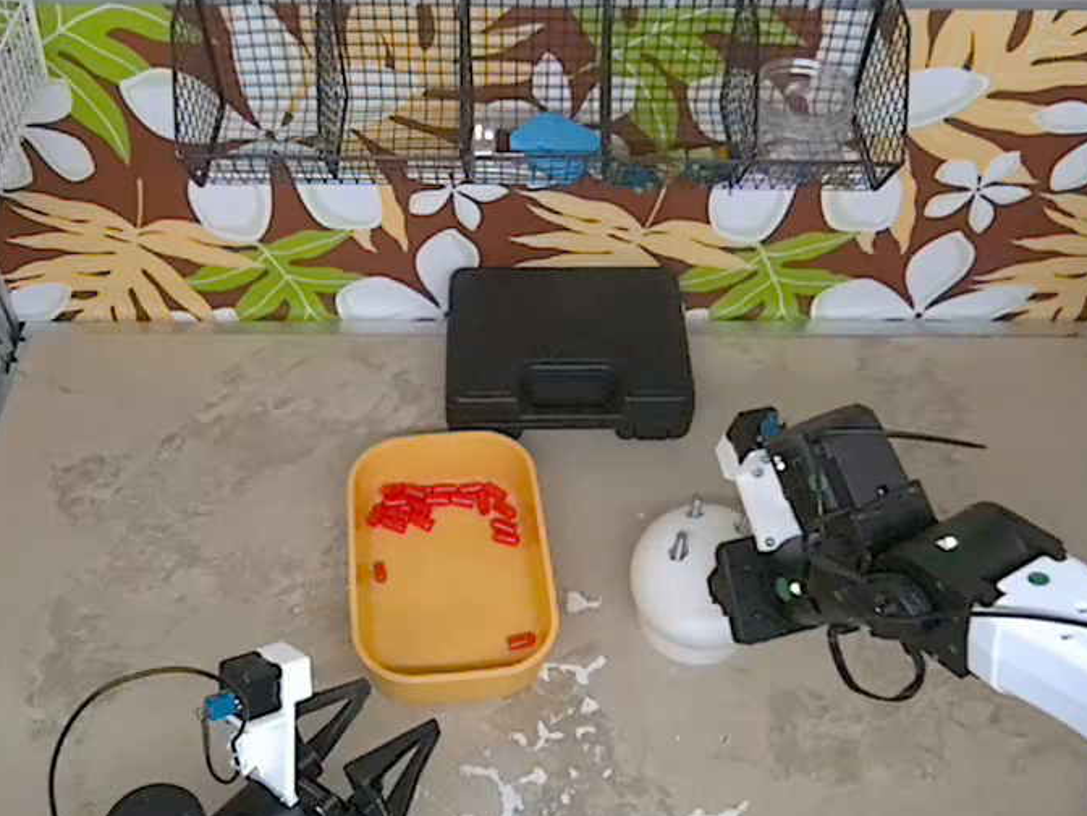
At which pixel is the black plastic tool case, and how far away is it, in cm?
(529, 345), 116.2 cm
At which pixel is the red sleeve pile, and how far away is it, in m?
(410, 504), 1.081 m
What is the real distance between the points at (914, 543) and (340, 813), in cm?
36.7
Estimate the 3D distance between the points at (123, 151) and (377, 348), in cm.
30.6
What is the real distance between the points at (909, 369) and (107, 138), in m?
0.811
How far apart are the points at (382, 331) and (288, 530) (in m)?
0.272
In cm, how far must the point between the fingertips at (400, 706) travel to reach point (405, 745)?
5.4
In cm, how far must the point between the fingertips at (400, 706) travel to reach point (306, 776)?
8.9
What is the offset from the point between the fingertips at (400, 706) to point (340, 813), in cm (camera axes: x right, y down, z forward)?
-2.8, 4.5, -8.9
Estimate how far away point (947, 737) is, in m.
0.948
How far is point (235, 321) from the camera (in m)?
1.266
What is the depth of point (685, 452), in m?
1.126
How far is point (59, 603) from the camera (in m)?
1.023
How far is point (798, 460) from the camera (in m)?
0.673
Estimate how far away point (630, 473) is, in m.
1.128
